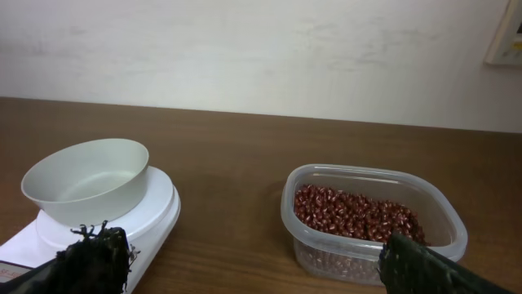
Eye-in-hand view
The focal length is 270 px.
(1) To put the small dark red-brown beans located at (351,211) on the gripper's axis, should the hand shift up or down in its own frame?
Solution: down
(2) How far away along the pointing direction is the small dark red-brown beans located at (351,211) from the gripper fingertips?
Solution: 15.1 cm
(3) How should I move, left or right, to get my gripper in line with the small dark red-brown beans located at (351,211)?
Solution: right
